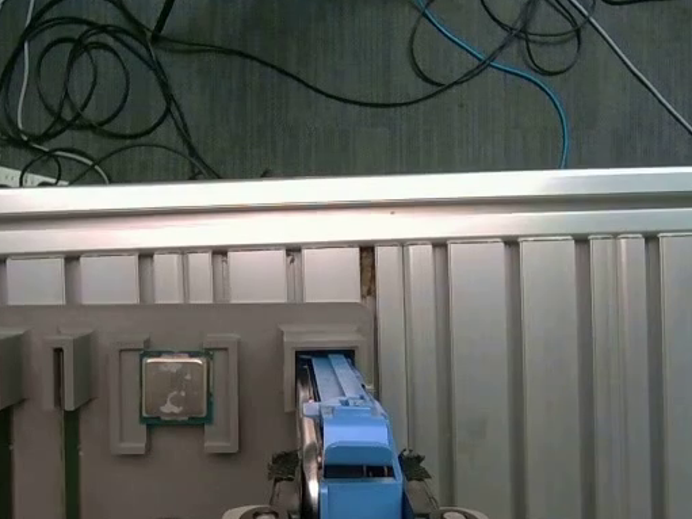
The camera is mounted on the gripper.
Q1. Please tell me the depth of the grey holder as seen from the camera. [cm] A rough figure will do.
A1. 28

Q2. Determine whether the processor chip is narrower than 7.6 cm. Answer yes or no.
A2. yes

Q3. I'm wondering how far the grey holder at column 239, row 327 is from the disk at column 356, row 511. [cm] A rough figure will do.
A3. 16

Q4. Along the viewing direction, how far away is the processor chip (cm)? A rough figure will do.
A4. 27

